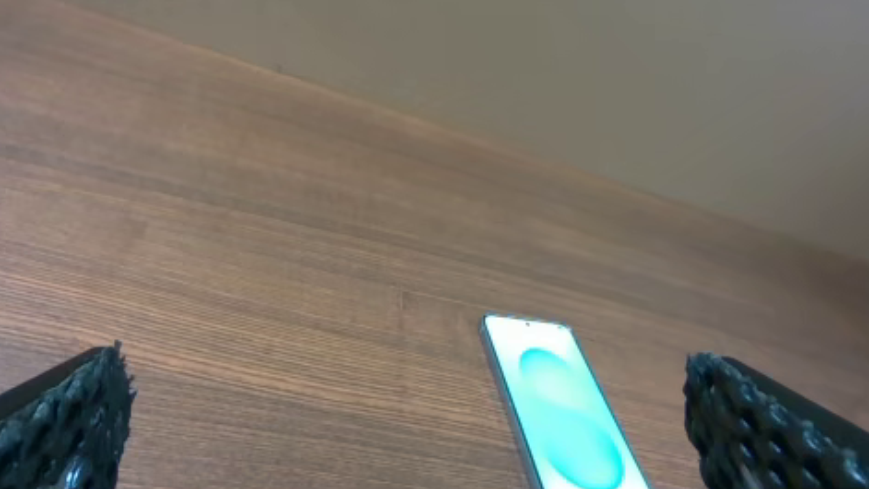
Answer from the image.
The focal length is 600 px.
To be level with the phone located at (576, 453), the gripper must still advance 0.156m.
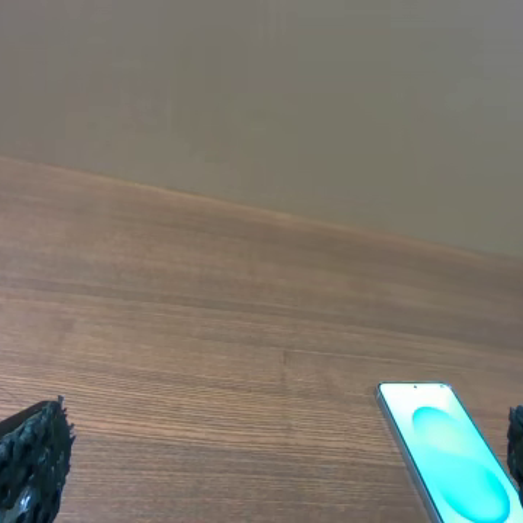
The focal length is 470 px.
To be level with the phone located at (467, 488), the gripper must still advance 0.143m.
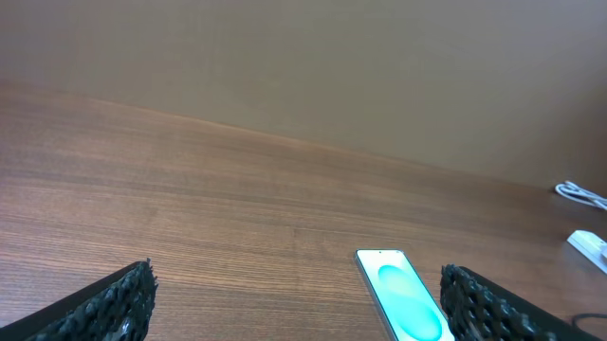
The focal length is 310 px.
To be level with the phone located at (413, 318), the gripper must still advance 0.143m.
